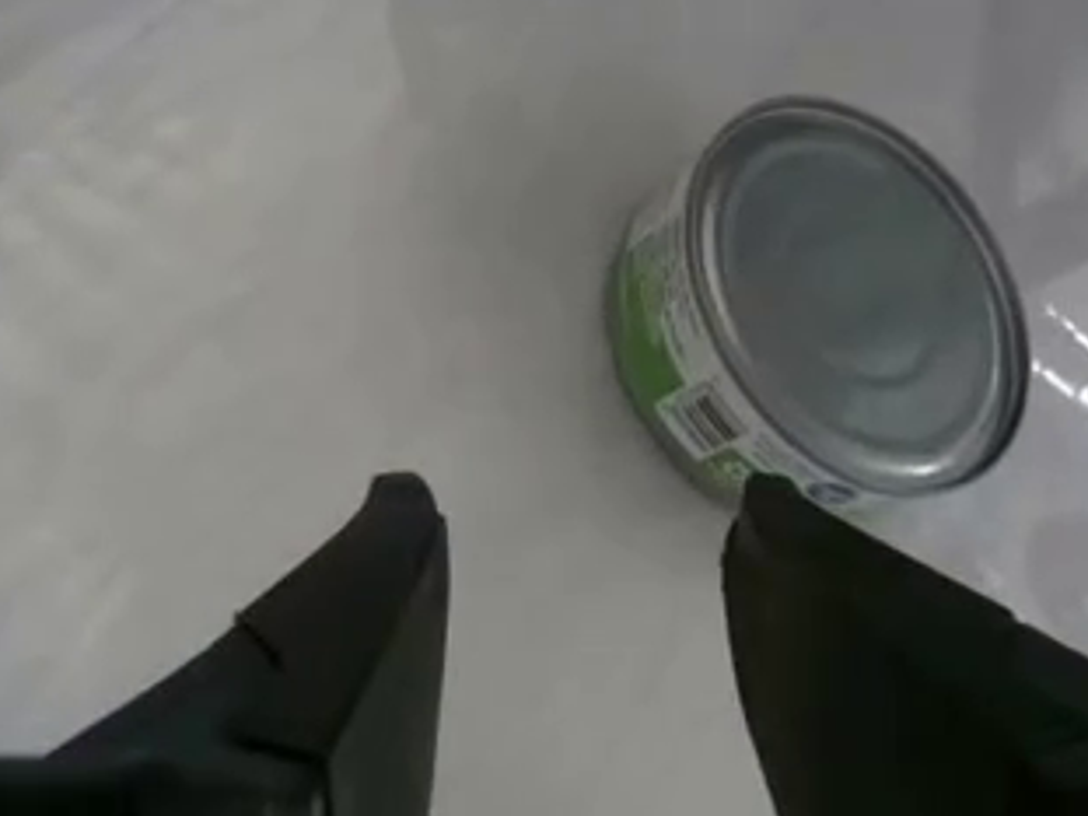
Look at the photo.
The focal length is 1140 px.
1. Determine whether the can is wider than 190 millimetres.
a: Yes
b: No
b
